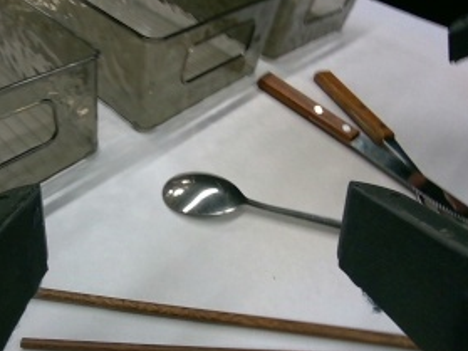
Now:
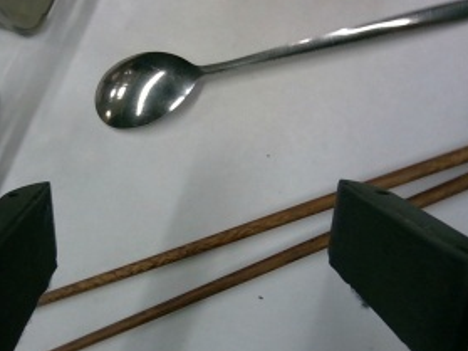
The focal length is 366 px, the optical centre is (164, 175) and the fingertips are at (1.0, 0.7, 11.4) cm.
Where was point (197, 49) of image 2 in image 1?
[248, 190]
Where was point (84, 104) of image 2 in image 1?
[155, 184]
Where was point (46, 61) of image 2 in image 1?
[142, 149]
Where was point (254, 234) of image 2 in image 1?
[245, 326]
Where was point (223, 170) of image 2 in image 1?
[237, 272]
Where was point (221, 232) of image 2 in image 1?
[220, 312]
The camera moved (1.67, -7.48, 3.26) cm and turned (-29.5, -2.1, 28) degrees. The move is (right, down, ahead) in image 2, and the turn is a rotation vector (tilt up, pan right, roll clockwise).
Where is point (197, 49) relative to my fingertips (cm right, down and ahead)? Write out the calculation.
In image 1: (248, 190)
Lens distortion: small
Without the rotation = (248, 190) rotated by (29.5, 2.1, -28) degrees = (222, -61)
Parallax in y = -61 − 49 = -110 px
Pixels from centre = -61 − 175 = -236 px
Depth = (focal length × move down − pixels from centre × move ahead) ÷ parallax = (366 × (-7.48) − (-236) × 3.26) ÷ (-110) = (-2737.68 − (-769.36)) ÷ (-110) = -1968.32 ÷ (-110) = 17.9 cm
Right of the camera = (x − centre x) × depth ÷ focal length = (197 − 164) × 17.9 ÷ 366 = 1.6 cm
Down from the camera = (y − centre y) × depth ÷ focal length = (49 − 175) × 17.9 ÷ 366 = -6.2 cm
Offset = (right, down, depth) − fingertips = (1.6, -6.2, 17.9) − (1.0, 0.7, 11.4) = (0.6, -6.9, 6.5) cm
Between the fingers? no
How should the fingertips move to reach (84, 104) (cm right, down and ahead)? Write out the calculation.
In image 1: (155, 184)
Lens distortion: small
Without the rotation = (155, 184) rotated by (29.5, 2.1, -28) degrees = (124, -11)
Parallax in y = -11 − 104 = -115 px
Pixels from centre = -11 − 175 = -186 px
Depth = (focal length × move down − pixels from centre × move ahead) ÷ parallax = (366 × (-7.48) − (-186) × 3.26) ÷ (-115) = (-2737.68 − (-606.36)) ÷ (-115) = -2131.32 ÷ (-115) = 18.5 cm
Right of the camera = (x − centre x) × depth ÷ focal length = (84 − 164) × 18.5 ÷ 366 = -4.0 cm
Down from the camera = (y − centre y) × depth ÷ focal length = (104 − 175) × 18.5 ÷ 366 = -3.6 cm
Offset = (right, down, depth) − fingertips = (-4.0, -3.6, 18.5) − (1.0, 0.7, 11.4) = (-5.0, -4.3, 7.1) cm
Between the fingers? no
